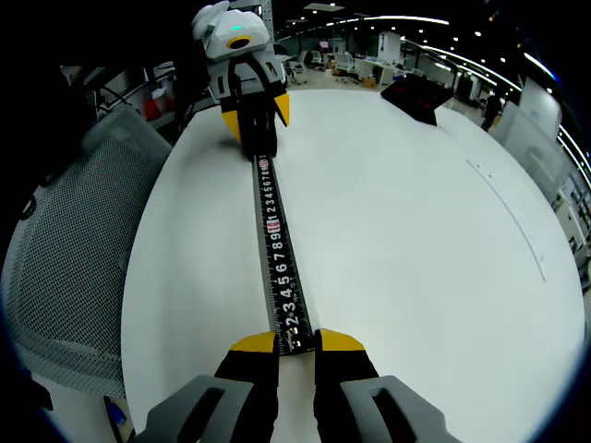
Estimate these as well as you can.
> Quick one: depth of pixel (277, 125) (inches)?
11.6 in from the camera.
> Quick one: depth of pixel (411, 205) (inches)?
7.0 in from the camera.
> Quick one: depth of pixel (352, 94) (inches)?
16.8 in from the camera.
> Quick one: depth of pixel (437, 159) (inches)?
9.0 in from the camera.
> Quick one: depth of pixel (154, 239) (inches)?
6.7 in from the camera.
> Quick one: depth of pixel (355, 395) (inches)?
1.8 in from the camera.
